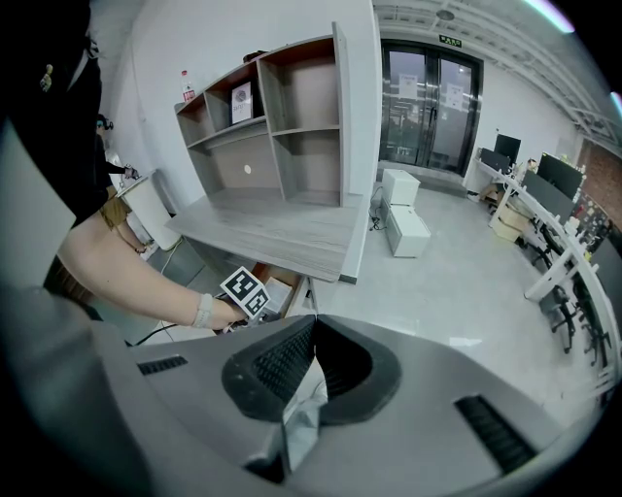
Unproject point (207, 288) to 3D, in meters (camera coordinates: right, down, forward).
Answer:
(-0.769, 0.329, 0.889)

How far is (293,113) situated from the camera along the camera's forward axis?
1.571 ft

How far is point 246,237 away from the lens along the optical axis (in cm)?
46.5

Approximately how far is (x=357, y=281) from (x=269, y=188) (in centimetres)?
91.3

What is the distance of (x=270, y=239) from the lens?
0.446 metres

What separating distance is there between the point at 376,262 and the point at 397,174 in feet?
3.227

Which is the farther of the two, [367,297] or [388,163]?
[388,163]

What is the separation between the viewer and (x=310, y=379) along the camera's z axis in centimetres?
67.4

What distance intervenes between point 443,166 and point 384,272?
9.863 feet

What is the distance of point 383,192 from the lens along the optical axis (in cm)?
162.6

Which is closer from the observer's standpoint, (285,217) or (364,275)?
(285,217)

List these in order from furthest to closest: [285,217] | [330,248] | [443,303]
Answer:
[443,303], [285,217], [330,248]

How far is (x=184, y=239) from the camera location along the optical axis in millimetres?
1296

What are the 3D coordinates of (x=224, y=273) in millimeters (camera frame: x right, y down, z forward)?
(-682, 228, 987)

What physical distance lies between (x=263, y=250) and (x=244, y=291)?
149 mm

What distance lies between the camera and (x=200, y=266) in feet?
3.330

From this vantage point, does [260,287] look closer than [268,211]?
Yes

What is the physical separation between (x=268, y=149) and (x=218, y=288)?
0.941 metres

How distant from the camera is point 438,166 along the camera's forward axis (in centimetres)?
231.5

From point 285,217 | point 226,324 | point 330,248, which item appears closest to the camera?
point 226,324

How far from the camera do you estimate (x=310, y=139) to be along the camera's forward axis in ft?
1.757

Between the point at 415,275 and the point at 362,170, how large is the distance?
1028mm

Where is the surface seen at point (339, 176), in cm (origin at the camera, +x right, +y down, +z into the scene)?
(10.8, -29.3, 60.6)
